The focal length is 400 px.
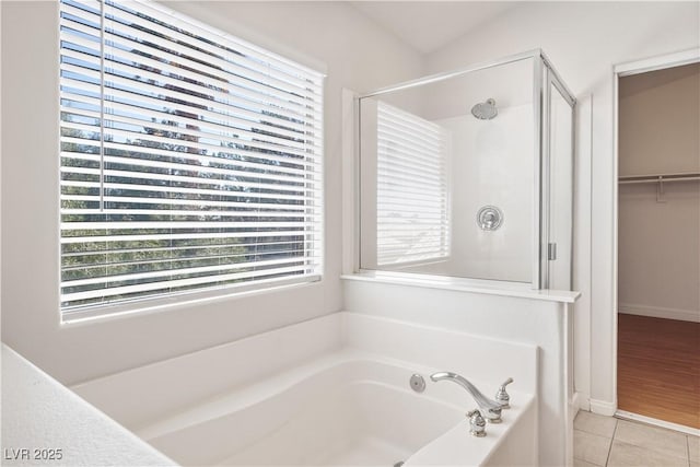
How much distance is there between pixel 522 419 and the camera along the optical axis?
1579mm

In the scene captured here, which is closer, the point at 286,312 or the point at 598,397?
the point at 286,312

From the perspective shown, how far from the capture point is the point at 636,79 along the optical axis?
4.16m

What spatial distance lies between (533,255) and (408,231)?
28.3 inches

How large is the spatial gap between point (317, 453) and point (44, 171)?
5.04ft

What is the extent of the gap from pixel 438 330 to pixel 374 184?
0.95 meters

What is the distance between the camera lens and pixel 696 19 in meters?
2.17

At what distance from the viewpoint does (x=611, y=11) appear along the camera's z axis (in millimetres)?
2402

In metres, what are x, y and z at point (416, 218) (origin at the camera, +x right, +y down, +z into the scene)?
(0.39, -0.09, 2.37)

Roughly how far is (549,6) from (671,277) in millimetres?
3402

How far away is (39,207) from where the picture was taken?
1240 millimetres

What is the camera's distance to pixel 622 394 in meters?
2.64

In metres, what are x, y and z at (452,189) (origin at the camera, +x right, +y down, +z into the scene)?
(0.58, -0.25, 2.26)

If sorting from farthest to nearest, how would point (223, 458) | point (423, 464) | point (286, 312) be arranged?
point (286, 312)
point (223, 458)
point (423, 464)

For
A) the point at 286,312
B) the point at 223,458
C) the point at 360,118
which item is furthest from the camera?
the point at 360,118

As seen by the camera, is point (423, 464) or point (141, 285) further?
point (141, 285)

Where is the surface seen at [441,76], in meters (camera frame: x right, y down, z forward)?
(0.49, -0.84, 2.15)

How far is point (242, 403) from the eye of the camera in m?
1.63

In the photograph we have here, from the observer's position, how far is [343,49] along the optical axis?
7.86 ft

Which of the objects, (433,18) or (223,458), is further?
(433,18)

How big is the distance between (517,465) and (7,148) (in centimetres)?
205

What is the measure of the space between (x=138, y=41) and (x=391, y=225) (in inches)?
60.4

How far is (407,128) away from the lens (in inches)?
95.7
